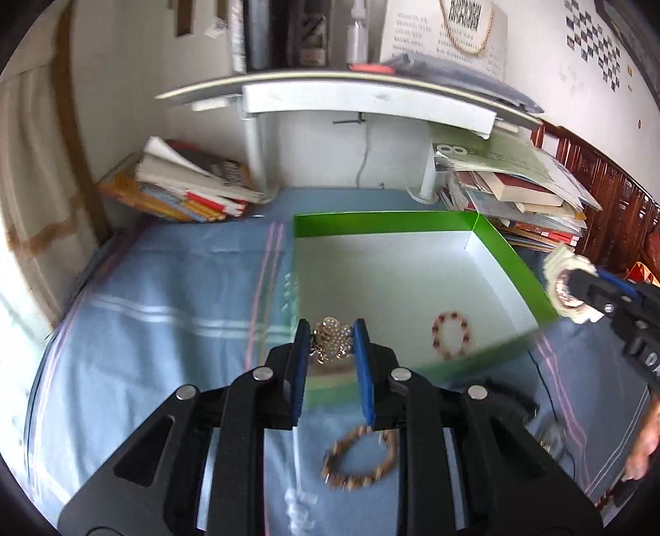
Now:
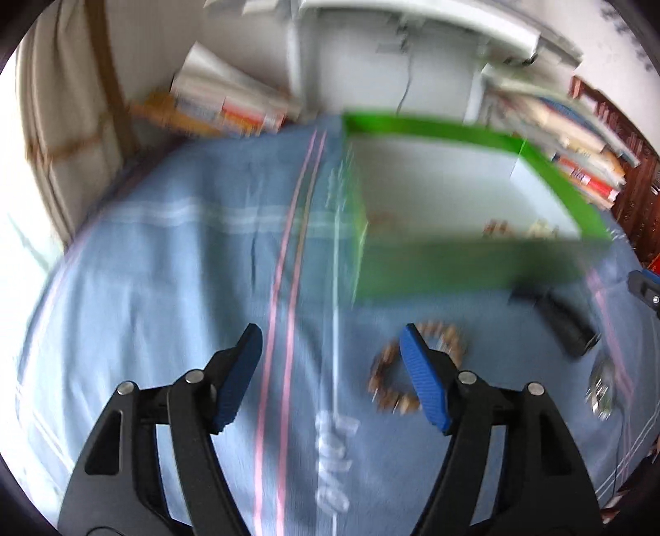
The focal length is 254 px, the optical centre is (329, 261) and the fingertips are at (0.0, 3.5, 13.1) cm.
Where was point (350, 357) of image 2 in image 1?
[308, 449]
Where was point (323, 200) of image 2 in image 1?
[280, 306]
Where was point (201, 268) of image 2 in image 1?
[180, 372]
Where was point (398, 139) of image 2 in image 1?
[349, 235]
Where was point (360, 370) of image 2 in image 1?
[315, 460]
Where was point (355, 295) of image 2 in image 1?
[309, 405]
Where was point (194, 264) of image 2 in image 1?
[173, 367]
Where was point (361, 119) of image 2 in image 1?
[311, 221]
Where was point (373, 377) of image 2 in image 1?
[325, 466]
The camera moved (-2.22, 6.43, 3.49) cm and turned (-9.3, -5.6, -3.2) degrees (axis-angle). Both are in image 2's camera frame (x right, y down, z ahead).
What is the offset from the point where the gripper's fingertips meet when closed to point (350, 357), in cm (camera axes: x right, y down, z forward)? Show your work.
In image 1: (308, 449)
Lens distortion: too large to triangulate
Depth ~ 15.8 cm
Right of the camera ~ 1.4 cm
Down from the camera ~ 6.3 cm
Offset = (right, down, depth) - fingertips = (1.4, 6.3, 15.8) - (0.0, 3.5, 13.1) = (1.4, 2.8, 2.7) cm
If I closed now, would that point be between the fingertips? no
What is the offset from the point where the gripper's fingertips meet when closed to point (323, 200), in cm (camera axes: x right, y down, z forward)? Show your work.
In image 1: (280, 306)
Lens distortion: small
Without the rotation = (280, 306) rotated by (9.3, 5.6, 3.2) degrees = (305, 262)
Shift in y = 262 - 200 = 62 px
Pixels from centre = 262 - 261 = 1 px
Depth = (focal length * move down - pixels from centre * move ahead) / shift = (254 * 6.43 - 1 * 3.49) / 62 = (1633.22 - 3.49) / 62 = 1629.73 / 62 = 26.3 cm
Right of the camera ~ -0.7 cm
Down from the camera ~ -6.5 cm
Offset = (right, down, depth) - fingertips = (-0.7, -6.5, 26.3) - (0.0, 3.5, 13.1) = (-0.7, -10.0, 13.2) cm
If I closed now, would that point be between the fingertips? no
